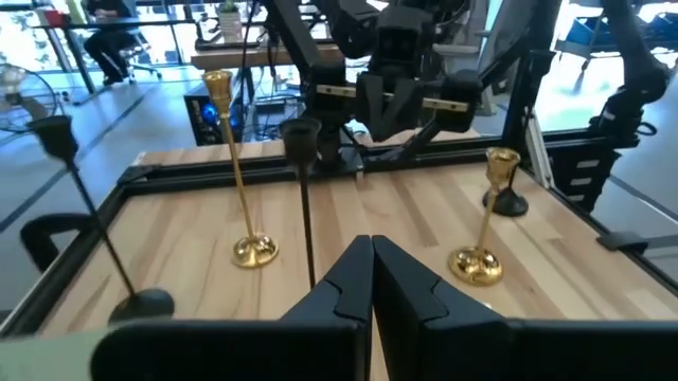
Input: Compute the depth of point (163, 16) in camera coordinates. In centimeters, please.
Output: Around 362.0 centimeters
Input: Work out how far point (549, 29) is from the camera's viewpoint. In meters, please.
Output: Around 0.572 meters
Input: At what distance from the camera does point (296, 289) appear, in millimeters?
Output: Around 440 millimeters
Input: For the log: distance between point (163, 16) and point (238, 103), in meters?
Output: Around 1.974 meters
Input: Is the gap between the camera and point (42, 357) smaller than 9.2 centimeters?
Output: No
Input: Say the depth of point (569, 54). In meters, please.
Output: Around 3.624 meters
